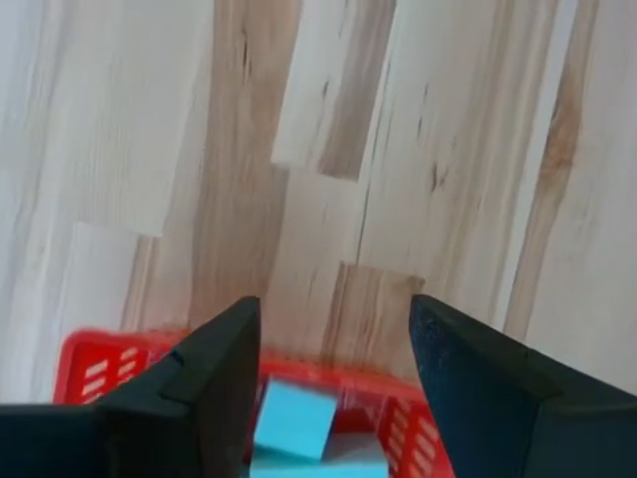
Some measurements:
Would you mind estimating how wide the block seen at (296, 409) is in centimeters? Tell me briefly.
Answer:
The block seen at (296, 409): about 3.0 cm.
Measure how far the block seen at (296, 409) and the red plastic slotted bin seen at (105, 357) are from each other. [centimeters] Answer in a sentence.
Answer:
My estimate is 8.1 cm.
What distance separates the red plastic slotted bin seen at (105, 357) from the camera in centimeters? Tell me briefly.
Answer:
17.3 cm or so.
